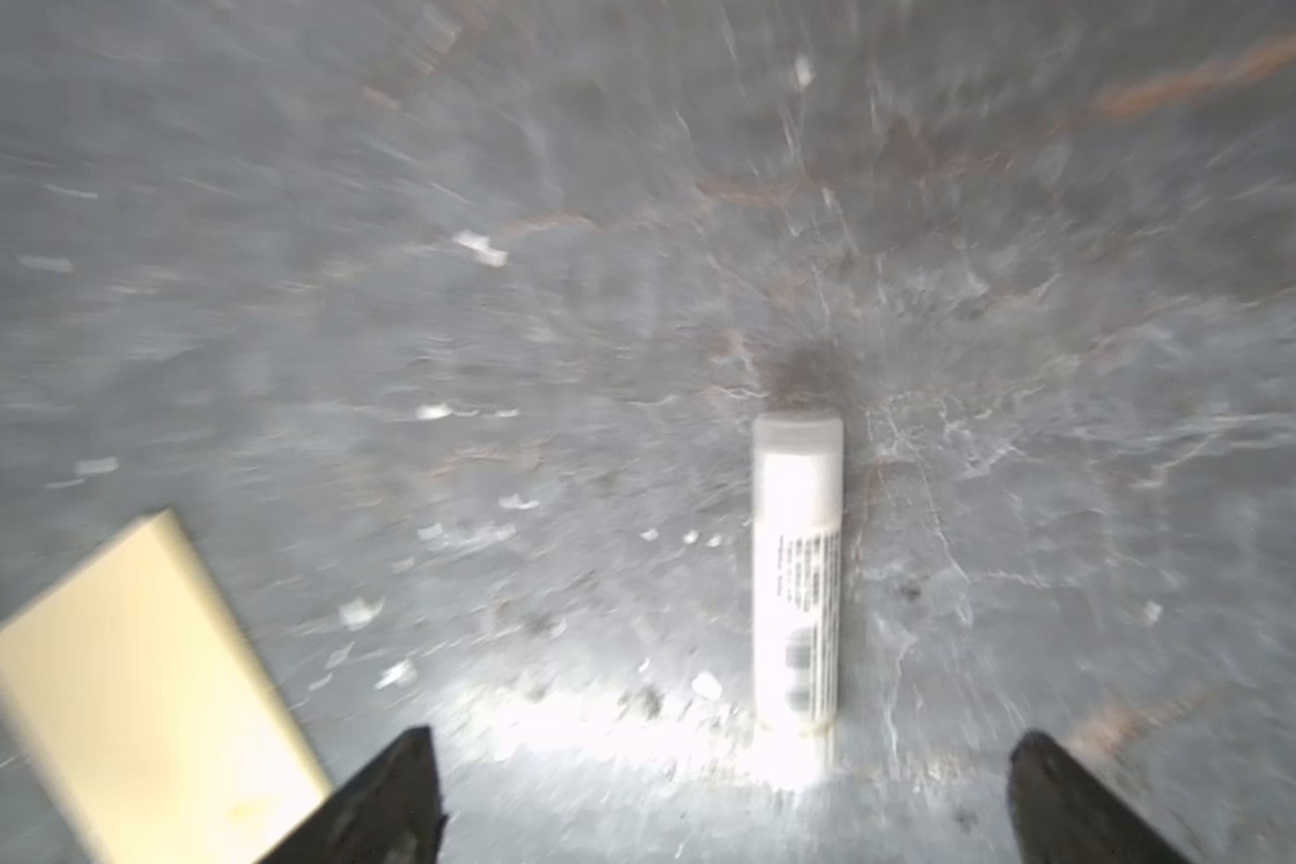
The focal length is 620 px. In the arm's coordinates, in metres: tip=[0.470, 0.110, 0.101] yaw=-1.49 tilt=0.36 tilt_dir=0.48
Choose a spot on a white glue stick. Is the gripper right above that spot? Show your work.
White glue stick: at (796, 580)
Going straight down, the gripper lands at: (761, 560)
Gap right in the picture ≈ 0.010 m
Gap up in the picture ≈ -0.005 m
Picture right, in the arm's axes = (cos(yaw), sin(yaw)) = (cos(-1.49), sin(-1.49)) = (0.081, -0.997)
Picture up, in the arm's axes = (-sin(yaw), cos(yaw)) = (0.997, 0.081)
Move = gap right · picture right + gap up · picture up = 0.010 · (0.081, -0.997) + (-0.005) · (0.997, 0.081) = (-0.004, -0.010) m
Target = tip + move = (0.470, 0.110) + (-0.004, -0.010) = (0.466, 0.100) m
Length of the move = √((-0.004)² + (-0.010)²) = 0.011 m
Lined up (within 0.02 m)? 0.011 < 0.02, so yes
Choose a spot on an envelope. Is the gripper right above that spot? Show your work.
Envelope: at (142, 713)
Going straight down, the gripper lands at: (761, 560)
Gap right in the picture ≈ -0.238 m
Gap up in the picture ≈ -0.079 m
Picture right, in the arm's axes = (cos(yaw), sin(yaw)) = (cos(-1.49), sin(-1.49)) = (0.081, -0.997)
Picture up, in the arm's axes = (-sin(yaw), cos(yaw)) = (0.997, 0.081)
Move = gap right · picture right + gap up · picture up = -0.238 · (0.081, -0.997) + (-0.079) · (0.997, 0.081) = (-0.098, 0.231) m
Target = tip + move = (0.470, 0.110) + (-0.098, 0.231) = (0.372, 0.341) m
Length of the move = √((-0.098)² + 0.231²) = 0.251 m
Lined up (within 0.02 m)? 0.251 ≥ 0.02, so no
